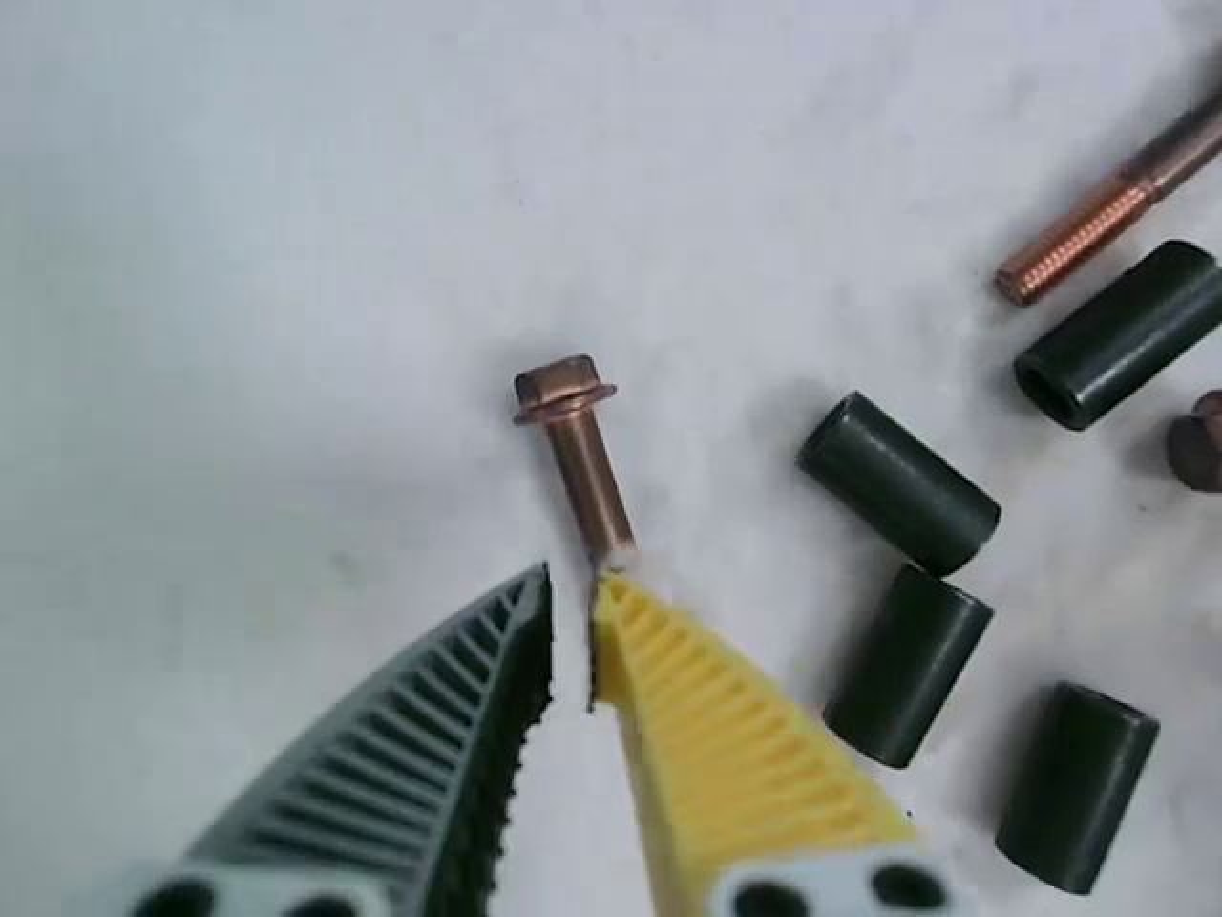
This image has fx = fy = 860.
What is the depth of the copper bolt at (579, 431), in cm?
16.7
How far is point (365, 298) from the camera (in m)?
0.174
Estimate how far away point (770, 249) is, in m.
0.168
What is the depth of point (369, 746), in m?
0.092
